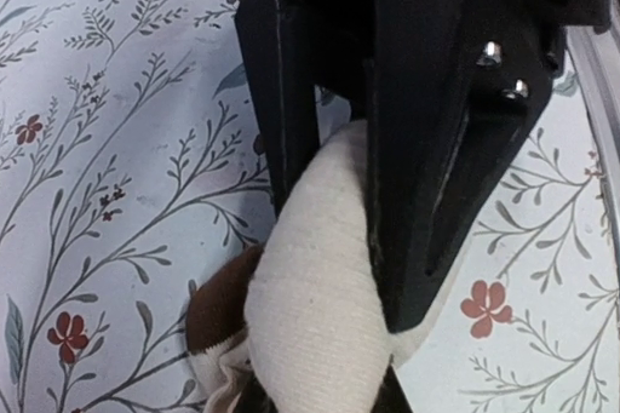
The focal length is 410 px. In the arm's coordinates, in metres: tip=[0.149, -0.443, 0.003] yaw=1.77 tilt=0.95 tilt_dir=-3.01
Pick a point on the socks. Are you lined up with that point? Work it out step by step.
Socks: pixel (315, 328)
Spot straight below the gripper: (323, 372)
Gap right in the picture ≈ -0.004 m
Gap up in the picture ≈ 0.008 m
Picture right, in the arm's axes = (cos(yaw), sin(yaw)) = (cos(1.77), sin(1.77)) = (-0.198, 0.980)
Picture up, in the arm's axes = (-sin(yaw), cos(yaw)) = (-0.980, -0.198)
Move = gap right · picture right + gap up · picture up = -0.004 · (-0.198, 0.980) + 0.008 · (-0.980, -0.198) = (-0.007, -0.006) m
Target = tip + move = (0.149, -0.443) + (-0.007, -0.006) = (0.142, -0.449) m
Length of the move = √((-0.007)² + (-0.006)²) = 0.009 m
Lined up (within 0.02 m)? 0.009 < 0.02, so yes
